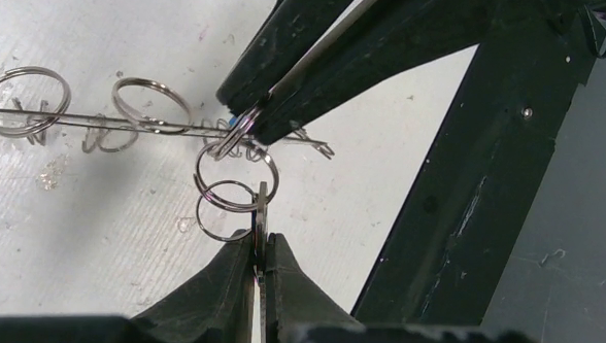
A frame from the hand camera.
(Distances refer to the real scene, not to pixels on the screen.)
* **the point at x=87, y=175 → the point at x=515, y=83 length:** 357 mm
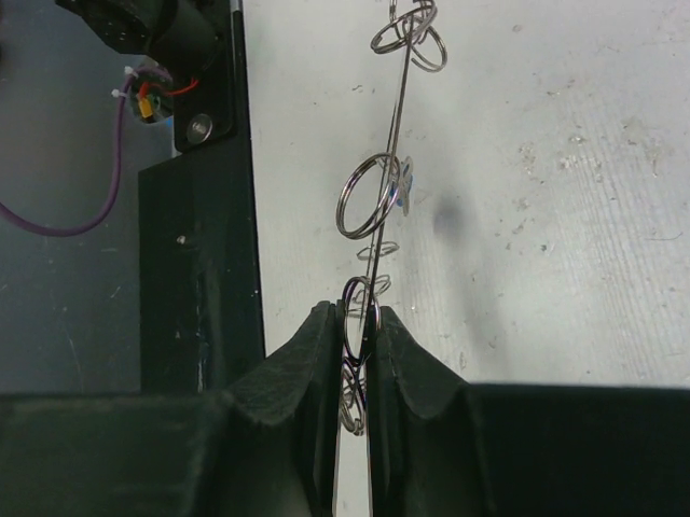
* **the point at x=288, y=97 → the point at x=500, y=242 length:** 231 mm
